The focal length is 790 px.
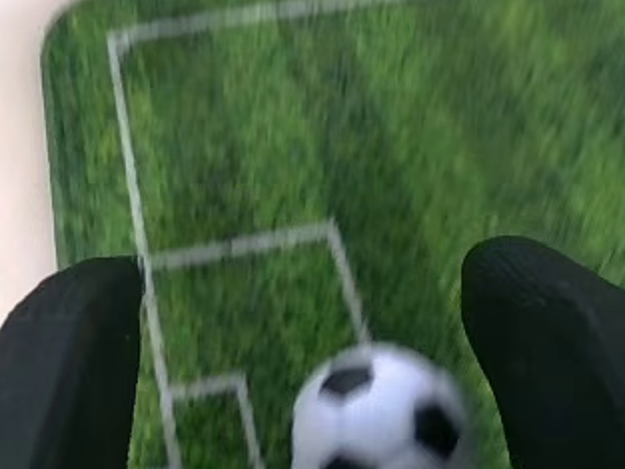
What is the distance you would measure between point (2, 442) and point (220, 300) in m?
0.07

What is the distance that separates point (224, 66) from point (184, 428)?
6.9cm

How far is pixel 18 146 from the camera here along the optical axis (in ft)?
0.50

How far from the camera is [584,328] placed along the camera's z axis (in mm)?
73

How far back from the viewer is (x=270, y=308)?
0.13m

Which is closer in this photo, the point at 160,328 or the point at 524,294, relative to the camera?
the point at 524,294

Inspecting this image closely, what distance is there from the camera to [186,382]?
0.12 meters

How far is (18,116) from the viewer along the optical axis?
0.16 meters

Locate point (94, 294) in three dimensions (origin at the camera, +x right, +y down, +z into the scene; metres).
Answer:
(-0.023, 0.006, 0.081)

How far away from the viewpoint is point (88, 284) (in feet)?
0.27

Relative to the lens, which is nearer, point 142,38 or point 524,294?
point 524,294

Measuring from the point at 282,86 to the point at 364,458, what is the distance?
0.247 feet

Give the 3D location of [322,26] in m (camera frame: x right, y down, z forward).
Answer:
(0.002, -0.041, 0.153)

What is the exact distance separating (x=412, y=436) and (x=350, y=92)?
0.07 m

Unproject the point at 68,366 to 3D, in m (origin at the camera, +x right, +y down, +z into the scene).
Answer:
(-0.022, 0.012, 0.070)

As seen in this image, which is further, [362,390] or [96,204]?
[96,204]

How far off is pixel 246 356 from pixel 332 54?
0.06m

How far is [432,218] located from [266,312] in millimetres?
32

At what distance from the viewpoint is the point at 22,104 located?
0.16m

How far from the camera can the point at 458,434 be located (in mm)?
99

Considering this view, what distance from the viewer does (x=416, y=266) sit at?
12.9cm
